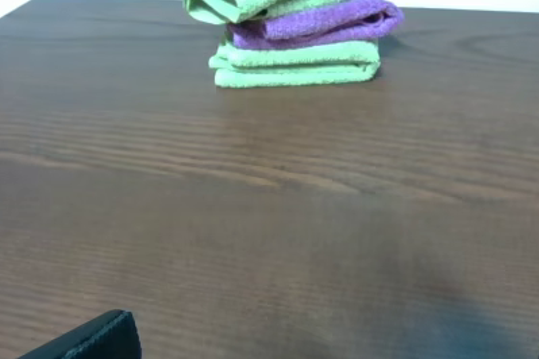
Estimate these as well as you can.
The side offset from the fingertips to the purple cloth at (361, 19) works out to 2.4 cm right.
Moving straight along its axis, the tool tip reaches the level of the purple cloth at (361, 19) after 37.3 cm.
